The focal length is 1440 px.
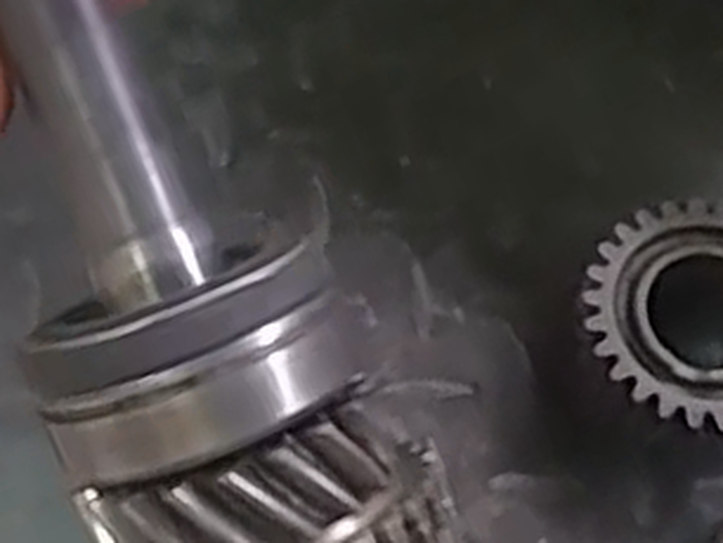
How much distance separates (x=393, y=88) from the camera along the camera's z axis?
0.44 metres

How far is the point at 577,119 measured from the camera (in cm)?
43.9

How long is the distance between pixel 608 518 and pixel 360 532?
0.21 meters

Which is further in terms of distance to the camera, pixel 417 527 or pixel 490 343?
pixel 490 343

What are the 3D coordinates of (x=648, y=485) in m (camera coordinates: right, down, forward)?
(0.078, 0.058, 0.391)

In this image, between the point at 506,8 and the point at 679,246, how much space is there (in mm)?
109

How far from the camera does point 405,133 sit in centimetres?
43.3

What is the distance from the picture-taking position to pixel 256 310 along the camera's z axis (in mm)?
189

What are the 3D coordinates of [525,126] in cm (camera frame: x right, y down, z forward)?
(4.9, -4.3, 43.7)

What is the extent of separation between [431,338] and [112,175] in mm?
218

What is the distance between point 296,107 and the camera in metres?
0.43

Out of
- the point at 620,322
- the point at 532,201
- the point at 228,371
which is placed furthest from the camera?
the point at 532,201

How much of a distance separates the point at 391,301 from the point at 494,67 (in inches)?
3.35

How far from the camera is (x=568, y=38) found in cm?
45.0

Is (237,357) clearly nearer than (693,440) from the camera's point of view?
Yes

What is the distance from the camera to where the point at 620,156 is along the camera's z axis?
433 mm

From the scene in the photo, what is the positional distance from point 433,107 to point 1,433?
0.16 m

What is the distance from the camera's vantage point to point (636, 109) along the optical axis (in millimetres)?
441

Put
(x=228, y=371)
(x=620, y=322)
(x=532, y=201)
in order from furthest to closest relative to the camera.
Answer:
(x=532, y=201)
(x=620, y=322)
(x=228, y=371)

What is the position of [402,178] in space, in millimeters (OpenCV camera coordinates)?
(12, -27, 428)

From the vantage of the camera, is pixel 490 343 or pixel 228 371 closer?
pixel 228 371

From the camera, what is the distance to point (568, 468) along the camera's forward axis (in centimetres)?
39.3
